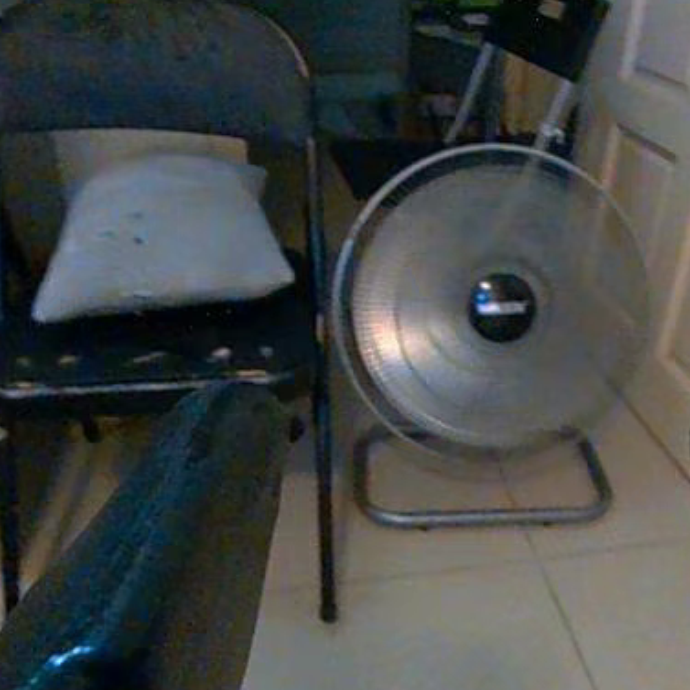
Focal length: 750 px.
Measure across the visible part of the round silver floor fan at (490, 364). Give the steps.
True span ≈ 53.5 cm
Edges: (486, 145), (494, 524)
Apparent span = sqrt((494 - 486)^2 + (524 - 145)^2) = 379 px
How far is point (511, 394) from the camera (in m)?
1.005
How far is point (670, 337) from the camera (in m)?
1.198
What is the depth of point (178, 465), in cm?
7.2
